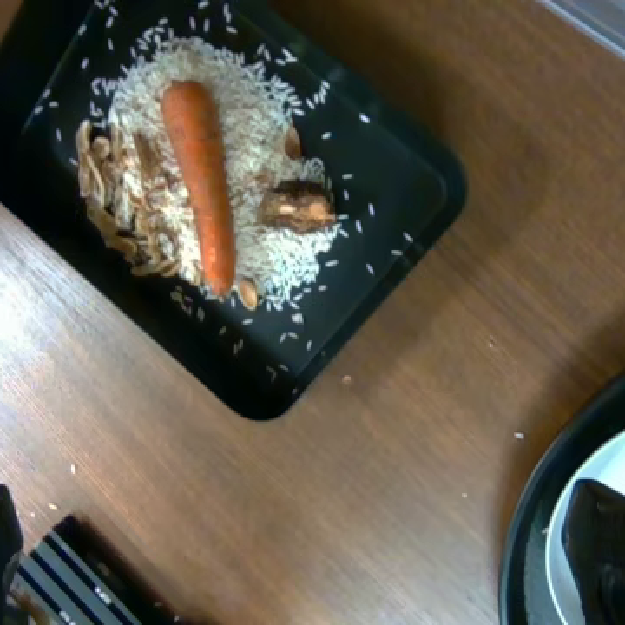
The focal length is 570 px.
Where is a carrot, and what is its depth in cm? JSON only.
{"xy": [188, 106], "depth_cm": 31.8}
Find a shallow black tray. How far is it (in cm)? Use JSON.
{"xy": [35, 96], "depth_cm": 37.0}
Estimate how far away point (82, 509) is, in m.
0.423
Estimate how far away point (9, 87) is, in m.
0.354
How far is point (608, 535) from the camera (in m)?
0.083
